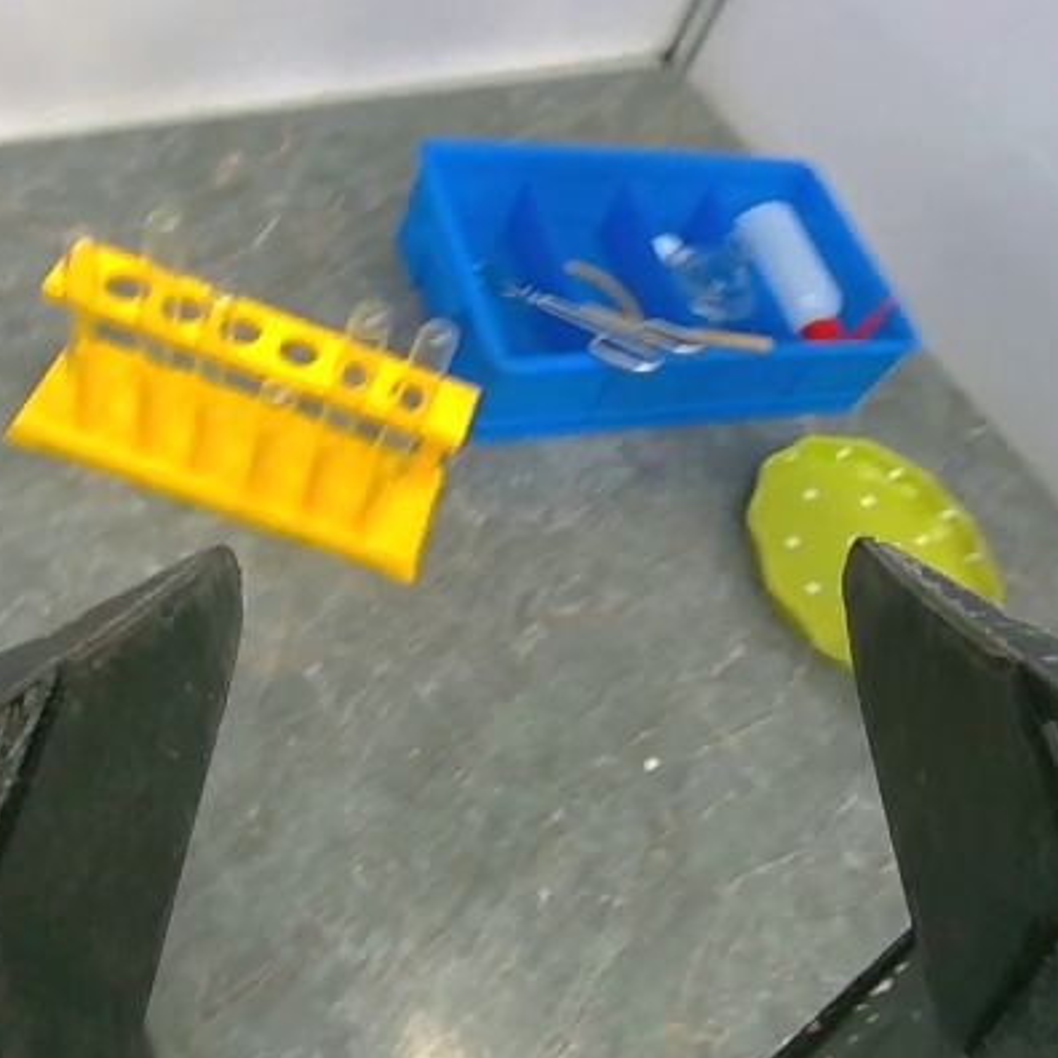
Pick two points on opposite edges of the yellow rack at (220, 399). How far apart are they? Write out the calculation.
True size ~ 11.6 cm
Edge pixels: (204, 504), (273, 307)
Apparent size = sqrt((273 - 204)**2 + (504 - 307)**2) = 209 px
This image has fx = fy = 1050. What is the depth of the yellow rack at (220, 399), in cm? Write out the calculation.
Distance = focal length * true size / apparent size = 1050 * 11.6 / 209 = 58.3 cm
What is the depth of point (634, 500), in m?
0.699
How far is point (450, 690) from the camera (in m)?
0.575
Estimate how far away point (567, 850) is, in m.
0.546
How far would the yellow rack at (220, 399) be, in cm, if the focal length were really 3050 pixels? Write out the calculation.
Distance = focal length * true size / apparent size = 3050 * 11.6 / 209 = 169.3 cm
